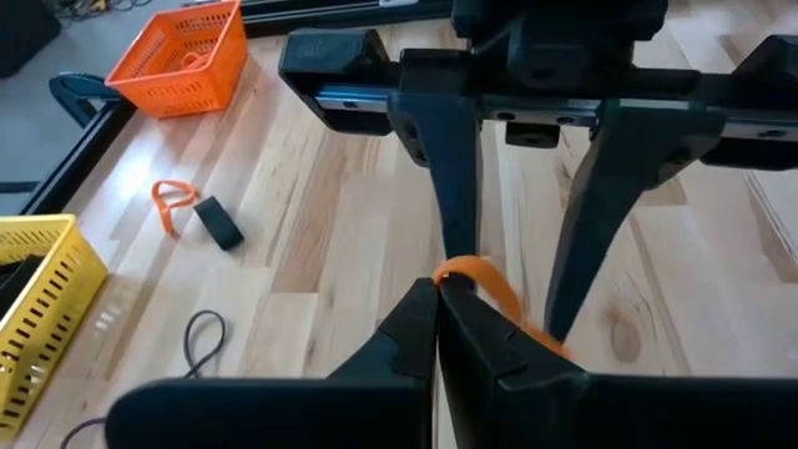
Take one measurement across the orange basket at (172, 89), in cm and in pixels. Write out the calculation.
Physical size ≈ 14.4 cm
Edges: (111, 73), (246, 51)
Size in pixels = sqrt((246 - 111)^2 + (73 - 51)^2) = 137 px
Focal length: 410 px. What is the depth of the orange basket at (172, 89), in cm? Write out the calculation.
Distance from the camera = focal length * physical size / size in pixels = 410 * 14.4 / 137 = 43.1 cm
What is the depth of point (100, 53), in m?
2.573
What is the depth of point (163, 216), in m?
0.349
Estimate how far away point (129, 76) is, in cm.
42.9
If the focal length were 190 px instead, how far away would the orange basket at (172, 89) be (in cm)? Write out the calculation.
Distance from the camera = focal length * physical size / size in pixels = 190 * 14.4 / 137 = 20.0 cm
